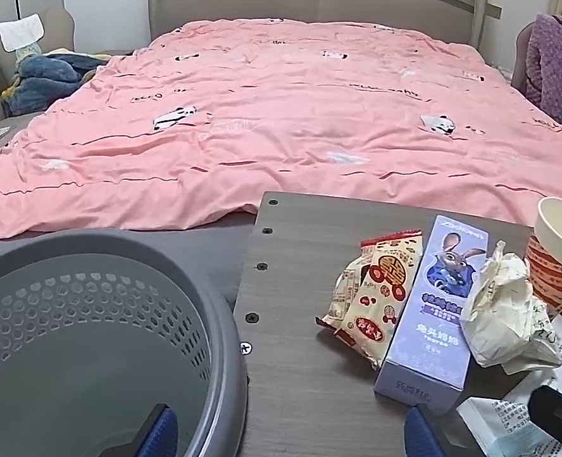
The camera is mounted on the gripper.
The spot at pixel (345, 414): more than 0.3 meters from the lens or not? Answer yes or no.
No.
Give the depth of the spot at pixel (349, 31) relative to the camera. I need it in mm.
1832 millimeters.
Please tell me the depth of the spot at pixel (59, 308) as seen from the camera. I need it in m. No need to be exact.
0.30 meters.
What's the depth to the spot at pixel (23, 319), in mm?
280 millimeters.
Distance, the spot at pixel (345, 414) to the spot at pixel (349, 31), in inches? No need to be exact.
80 inches.
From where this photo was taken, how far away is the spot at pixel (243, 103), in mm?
854 millimeters.
